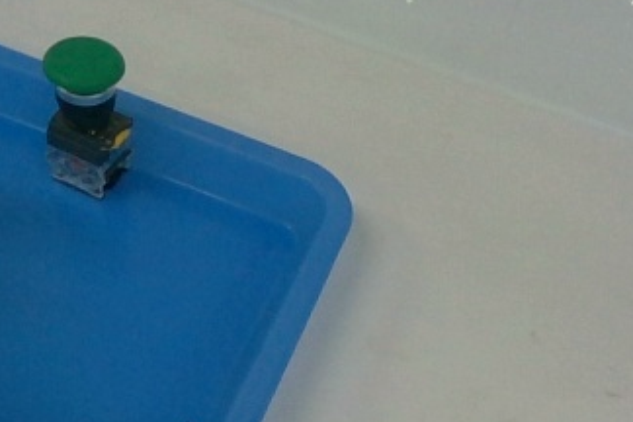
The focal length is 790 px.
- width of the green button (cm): 3.7
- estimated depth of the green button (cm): 36.3
